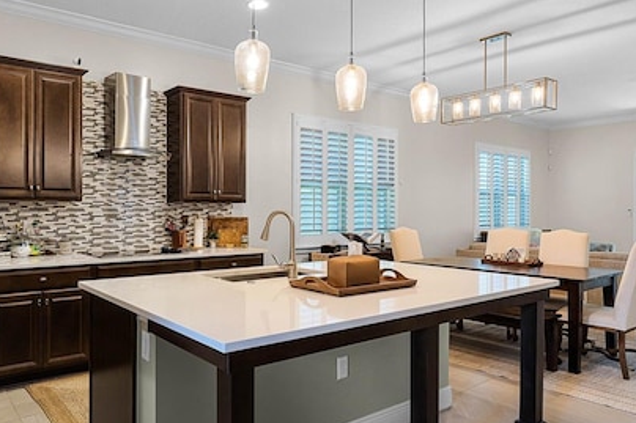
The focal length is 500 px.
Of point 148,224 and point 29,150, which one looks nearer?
point 29,150

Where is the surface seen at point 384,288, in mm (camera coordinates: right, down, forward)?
(298, 355, 2370)

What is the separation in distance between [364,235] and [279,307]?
4.75 m

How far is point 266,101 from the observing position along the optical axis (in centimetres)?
559

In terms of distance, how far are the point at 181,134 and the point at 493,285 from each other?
3.04 meters

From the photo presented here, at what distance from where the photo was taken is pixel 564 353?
189 inches

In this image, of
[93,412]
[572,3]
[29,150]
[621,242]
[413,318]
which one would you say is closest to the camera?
[413,318]

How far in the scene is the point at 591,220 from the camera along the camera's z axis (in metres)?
9.86

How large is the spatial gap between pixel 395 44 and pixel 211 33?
1849 millimetres

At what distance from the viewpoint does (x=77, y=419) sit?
9.55ft

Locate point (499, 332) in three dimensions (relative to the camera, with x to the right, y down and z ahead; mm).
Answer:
(1854, 1255, 5482)

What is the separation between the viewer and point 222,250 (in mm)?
4654

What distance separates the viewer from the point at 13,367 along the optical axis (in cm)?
331

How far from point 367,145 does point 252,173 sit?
1.94 m

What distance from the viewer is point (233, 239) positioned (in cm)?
511

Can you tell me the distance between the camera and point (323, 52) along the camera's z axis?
212 inches

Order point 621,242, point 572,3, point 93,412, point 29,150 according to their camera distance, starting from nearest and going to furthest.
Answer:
point 93,412 < point 29,150 < point 572,3 < point 621,242

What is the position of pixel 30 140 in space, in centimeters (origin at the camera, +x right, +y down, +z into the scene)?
(-220, -54, 362)

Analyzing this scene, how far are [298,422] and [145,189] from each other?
2.86 m

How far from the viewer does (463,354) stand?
182 inches

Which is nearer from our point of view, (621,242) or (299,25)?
(299,25)

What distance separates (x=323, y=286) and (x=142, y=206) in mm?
2874

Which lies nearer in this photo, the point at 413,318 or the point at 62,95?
the point at 413,318
